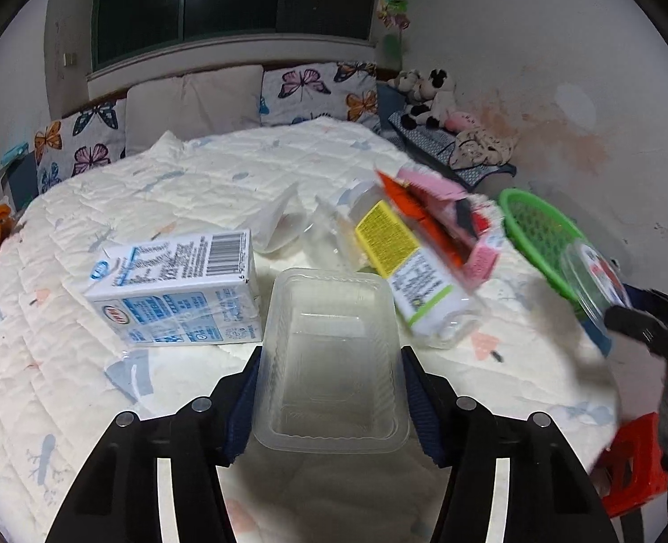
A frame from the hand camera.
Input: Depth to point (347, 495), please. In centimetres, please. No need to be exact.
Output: 11 centimetres
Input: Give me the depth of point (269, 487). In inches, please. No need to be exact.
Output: 4 inches
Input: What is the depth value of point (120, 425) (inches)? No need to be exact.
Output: 2 inches
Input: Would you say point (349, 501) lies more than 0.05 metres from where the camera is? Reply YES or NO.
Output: YES
